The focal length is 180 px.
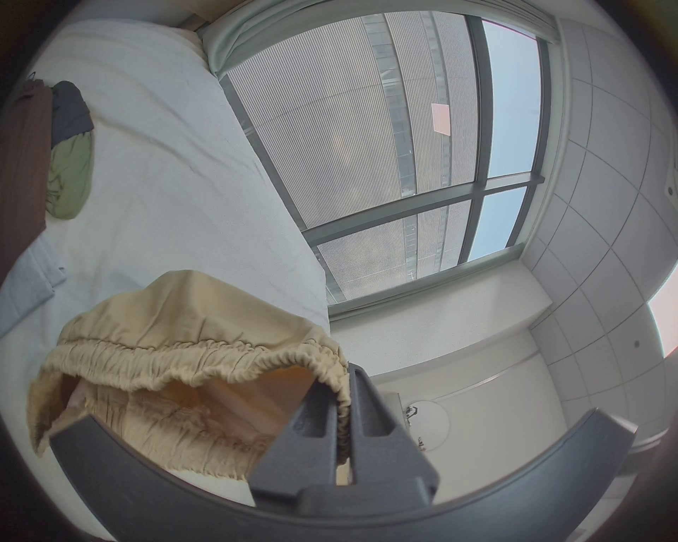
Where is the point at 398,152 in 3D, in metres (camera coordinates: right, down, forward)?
(0.422, -0.842, 1.120)

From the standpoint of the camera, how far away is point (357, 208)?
1.441 metres

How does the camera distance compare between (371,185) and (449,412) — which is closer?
(371,185)

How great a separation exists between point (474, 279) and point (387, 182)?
5.402ft

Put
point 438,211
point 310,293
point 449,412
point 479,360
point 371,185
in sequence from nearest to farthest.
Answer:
point 310,293 < point 371,185 < point 438,211 < point 449,412 < point 479,360

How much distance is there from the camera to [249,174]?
76.6cm

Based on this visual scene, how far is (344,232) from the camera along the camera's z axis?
4.742ft

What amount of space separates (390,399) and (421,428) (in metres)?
0.654

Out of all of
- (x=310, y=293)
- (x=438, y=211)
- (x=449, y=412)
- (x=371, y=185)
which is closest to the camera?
(x=310, y=293)

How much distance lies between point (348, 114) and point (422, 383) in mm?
2854

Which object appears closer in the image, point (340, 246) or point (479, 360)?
point (340, 246)

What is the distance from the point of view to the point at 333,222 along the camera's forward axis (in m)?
1.493

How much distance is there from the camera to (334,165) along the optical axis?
45.09 inches

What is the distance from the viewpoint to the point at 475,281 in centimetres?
192.2

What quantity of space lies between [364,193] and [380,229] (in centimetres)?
33.1

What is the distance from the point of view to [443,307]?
1895 mm

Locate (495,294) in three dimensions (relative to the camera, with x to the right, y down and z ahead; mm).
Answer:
(1885, 272, 1766)

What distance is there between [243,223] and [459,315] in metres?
2.172

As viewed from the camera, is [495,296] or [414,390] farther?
[414,390]

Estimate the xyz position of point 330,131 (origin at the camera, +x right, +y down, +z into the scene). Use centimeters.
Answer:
(-5.1, -87.2, 96.7)

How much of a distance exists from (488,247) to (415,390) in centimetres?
203.6

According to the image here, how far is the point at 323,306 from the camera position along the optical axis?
1359 mm

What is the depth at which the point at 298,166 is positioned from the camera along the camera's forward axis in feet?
3.641
